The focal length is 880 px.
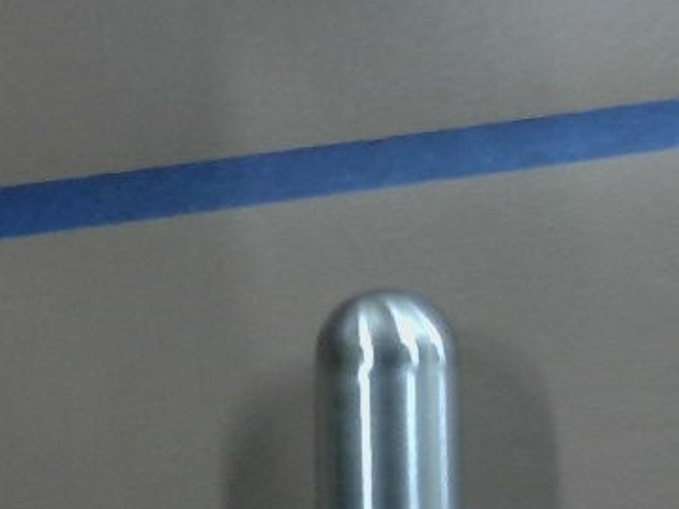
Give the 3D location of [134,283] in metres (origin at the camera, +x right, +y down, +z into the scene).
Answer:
(-0.039, 0.006, 0.167)

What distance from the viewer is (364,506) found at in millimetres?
150

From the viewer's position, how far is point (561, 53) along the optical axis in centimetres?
17.1

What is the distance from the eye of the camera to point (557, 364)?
0.17m

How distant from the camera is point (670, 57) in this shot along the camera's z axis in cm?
17.2

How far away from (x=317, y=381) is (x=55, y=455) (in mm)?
51

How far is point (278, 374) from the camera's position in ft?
0.55

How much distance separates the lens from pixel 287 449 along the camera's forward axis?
0.17 m

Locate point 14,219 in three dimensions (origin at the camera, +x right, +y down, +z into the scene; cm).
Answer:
(-6.2, -0.7, 16.7)

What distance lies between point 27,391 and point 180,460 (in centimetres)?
3.2

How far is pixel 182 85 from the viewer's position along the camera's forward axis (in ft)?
0.55

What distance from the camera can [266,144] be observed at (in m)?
0.17

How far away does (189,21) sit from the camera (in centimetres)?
16.9

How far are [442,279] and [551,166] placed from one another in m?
0.03

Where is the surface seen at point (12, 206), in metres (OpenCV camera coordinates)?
(-0.062, -0.009, 0.167)

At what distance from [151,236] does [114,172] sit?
14mm

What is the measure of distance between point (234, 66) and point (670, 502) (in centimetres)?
11.8
